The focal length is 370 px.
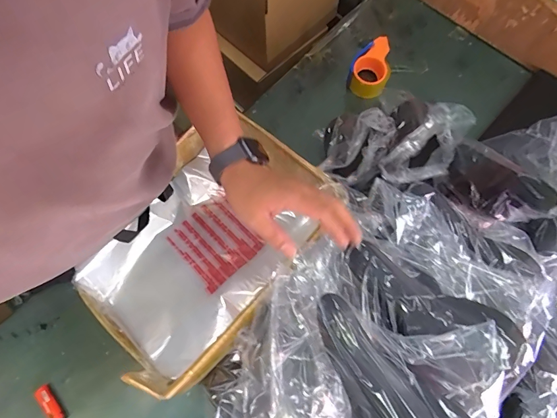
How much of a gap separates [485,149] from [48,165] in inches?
25.35

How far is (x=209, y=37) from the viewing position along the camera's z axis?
0.450 meters

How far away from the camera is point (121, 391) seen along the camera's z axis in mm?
692

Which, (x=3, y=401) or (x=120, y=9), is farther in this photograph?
(x=3, y=401)

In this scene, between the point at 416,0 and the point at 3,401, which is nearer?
the point at 3,401

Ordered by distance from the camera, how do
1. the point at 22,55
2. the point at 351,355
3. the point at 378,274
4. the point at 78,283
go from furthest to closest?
the point at 78,283
the point at 378,274
the point at 351,355
the point at 22,55

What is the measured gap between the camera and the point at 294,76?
93.4 centimetres

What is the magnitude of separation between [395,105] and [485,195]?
0.275 meters

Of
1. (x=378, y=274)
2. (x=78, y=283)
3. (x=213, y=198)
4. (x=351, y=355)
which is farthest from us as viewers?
(x=213, y=198)

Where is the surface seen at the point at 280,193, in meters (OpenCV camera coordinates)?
(0.002, -0.018, 0.437)

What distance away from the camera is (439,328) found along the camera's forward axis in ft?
1.566

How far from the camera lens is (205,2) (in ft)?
1.360

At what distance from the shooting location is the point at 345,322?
0.449 meters

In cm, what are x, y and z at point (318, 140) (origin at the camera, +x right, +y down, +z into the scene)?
(9.3, -15.9, 86.4)

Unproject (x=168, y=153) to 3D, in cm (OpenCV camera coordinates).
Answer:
(-16.6, -8.4, 55.3)

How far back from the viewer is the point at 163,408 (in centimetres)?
69.1

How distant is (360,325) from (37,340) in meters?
0.629

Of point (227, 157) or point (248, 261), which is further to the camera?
point (248, 261)

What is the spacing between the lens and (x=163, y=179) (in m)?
0.518

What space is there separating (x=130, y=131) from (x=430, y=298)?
1.330 feet

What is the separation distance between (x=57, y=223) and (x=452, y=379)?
1.481 feet

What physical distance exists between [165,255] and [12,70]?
540 mm

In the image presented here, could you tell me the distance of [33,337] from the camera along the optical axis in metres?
0.708
